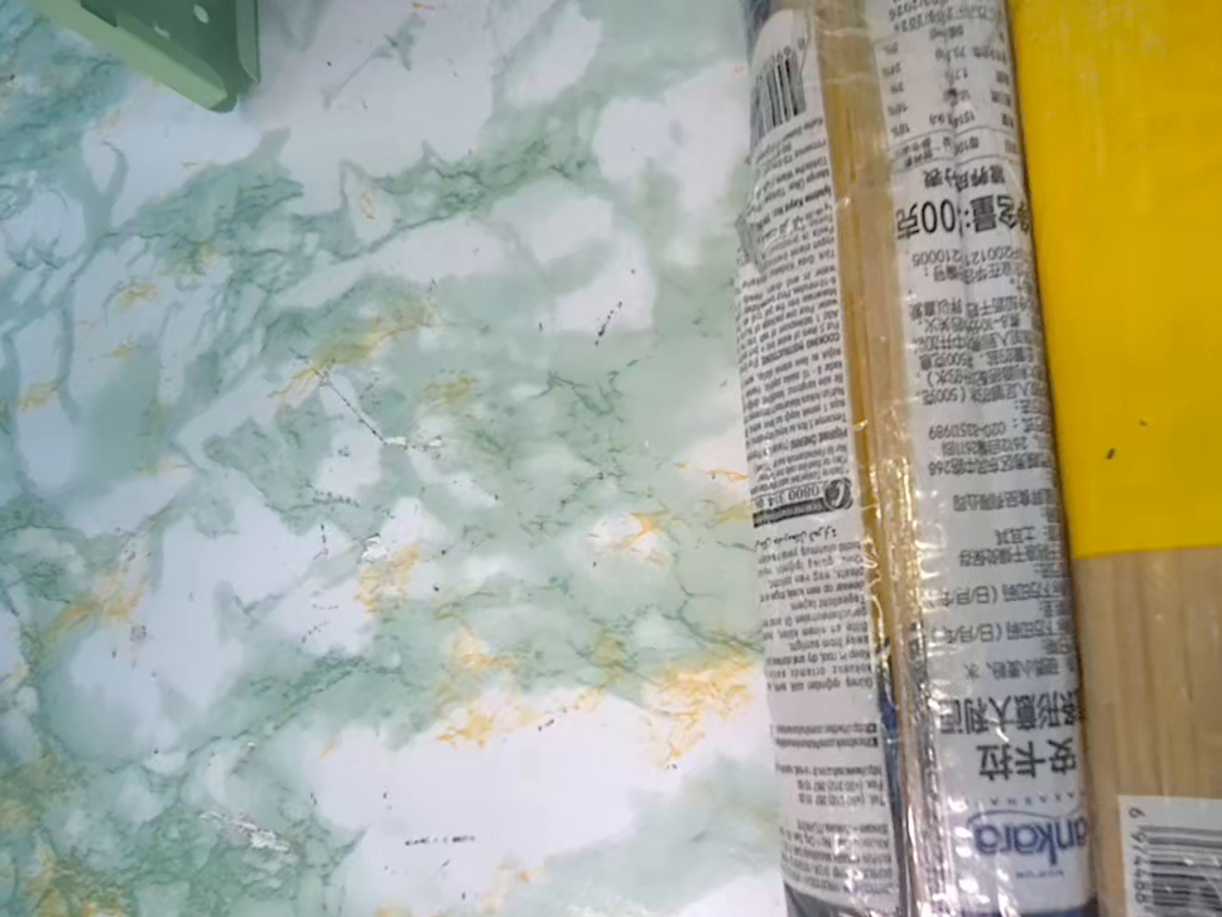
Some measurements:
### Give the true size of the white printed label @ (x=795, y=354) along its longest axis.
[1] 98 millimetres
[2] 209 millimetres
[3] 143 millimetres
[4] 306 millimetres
[2]

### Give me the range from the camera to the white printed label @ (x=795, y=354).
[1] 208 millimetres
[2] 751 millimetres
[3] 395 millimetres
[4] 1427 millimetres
[1]

